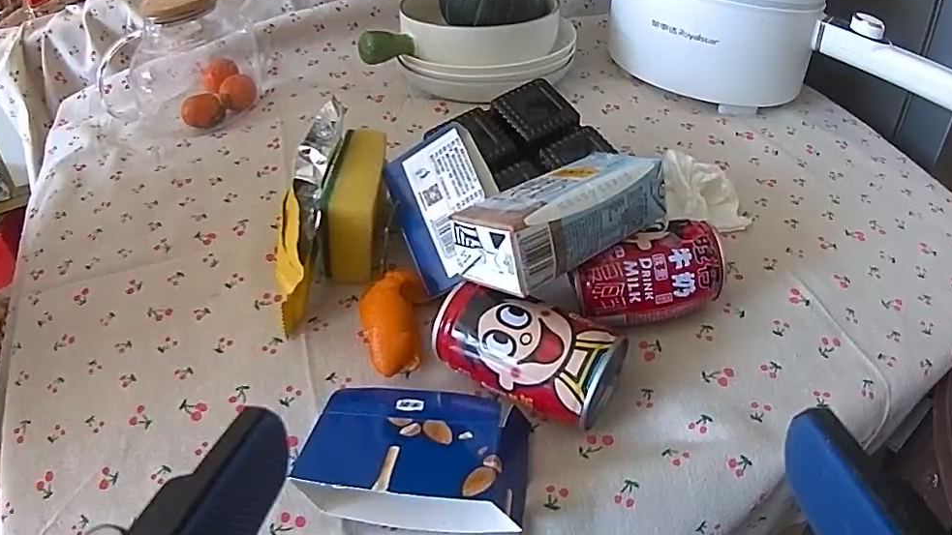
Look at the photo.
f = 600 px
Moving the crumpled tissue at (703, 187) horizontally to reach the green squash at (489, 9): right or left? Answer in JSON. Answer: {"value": "left"}
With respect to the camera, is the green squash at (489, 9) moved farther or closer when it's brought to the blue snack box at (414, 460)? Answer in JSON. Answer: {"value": "closer"}
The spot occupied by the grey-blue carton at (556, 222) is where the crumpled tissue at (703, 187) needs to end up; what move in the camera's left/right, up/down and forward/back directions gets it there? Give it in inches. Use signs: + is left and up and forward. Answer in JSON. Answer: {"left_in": 4.3, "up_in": -1.2, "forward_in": -5.1}
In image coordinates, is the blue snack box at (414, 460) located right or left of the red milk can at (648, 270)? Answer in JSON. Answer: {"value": "left"}
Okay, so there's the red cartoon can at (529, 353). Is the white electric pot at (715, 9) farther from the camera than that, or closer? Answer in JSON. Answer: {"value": "farther"}
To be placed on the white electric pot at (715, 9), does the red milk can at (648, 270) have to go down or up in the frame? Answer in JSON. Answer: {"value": "up"}
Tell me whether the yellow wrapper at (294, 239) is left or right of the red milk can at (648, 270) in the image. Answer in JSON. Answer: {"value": "left"}
